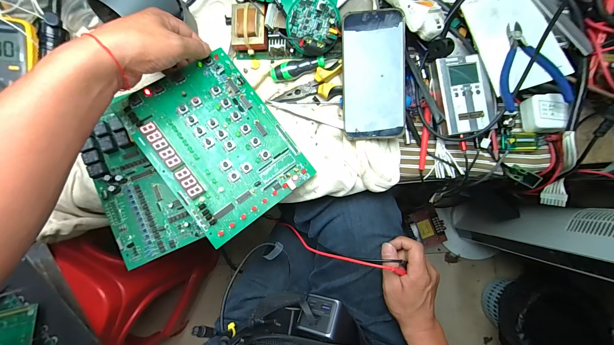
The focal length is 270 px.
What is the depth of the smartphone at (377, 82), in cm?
34.5
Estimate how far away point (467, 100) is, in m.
0.346
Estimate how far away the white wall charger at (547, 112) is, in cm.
36.1
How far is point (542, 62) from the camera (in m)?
0.327
